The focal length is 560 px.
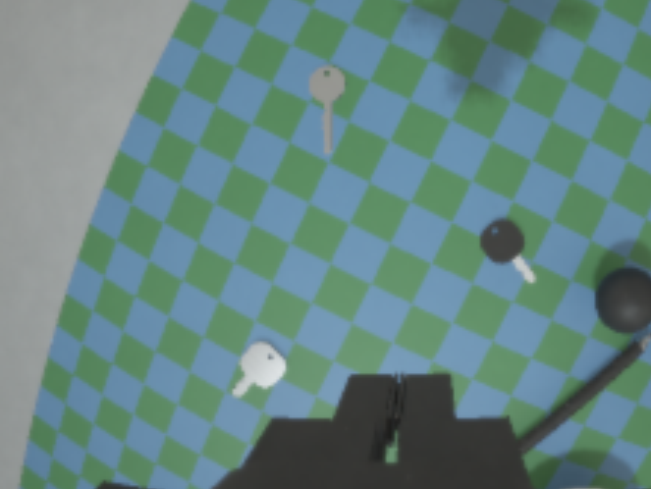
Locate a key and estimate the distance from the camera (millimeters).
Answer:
(505, 245), 340 millimeters

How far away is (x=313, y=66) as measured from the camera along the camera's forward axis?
0.354 m

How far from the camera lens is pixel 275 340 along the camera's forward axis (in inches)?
14.77

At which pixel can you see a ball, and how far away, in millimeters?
(628,298), 293 millimeters

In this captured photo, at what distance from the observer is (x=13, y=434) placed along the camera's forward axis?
1235 mm

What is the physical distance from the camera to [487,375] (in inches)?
13.89

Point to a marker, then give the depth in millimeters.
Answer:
(584, 396), 332 millimeters
